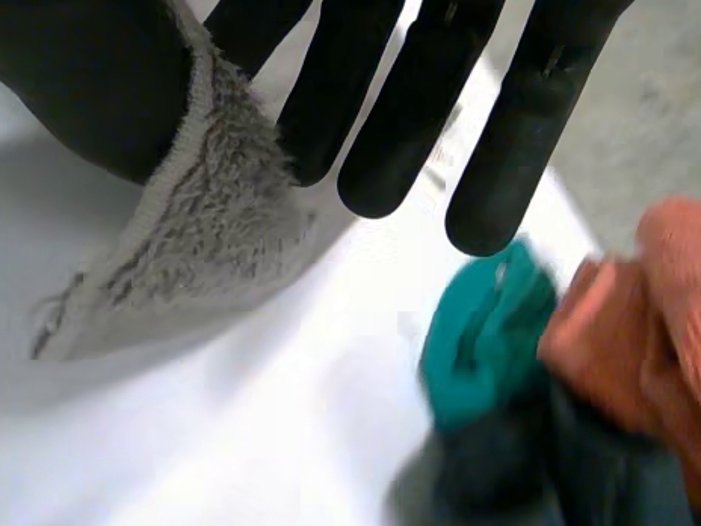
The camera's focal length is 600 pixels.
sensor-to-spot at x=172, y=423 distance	21cm.
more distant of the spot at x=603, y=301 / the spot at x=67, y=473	The spot at x=603, y=301.
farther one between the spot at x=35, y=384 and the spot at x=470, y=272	The spot at x=470, y=272.
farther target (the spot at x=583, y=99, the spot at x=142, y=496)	The spot at x=583, y=99.
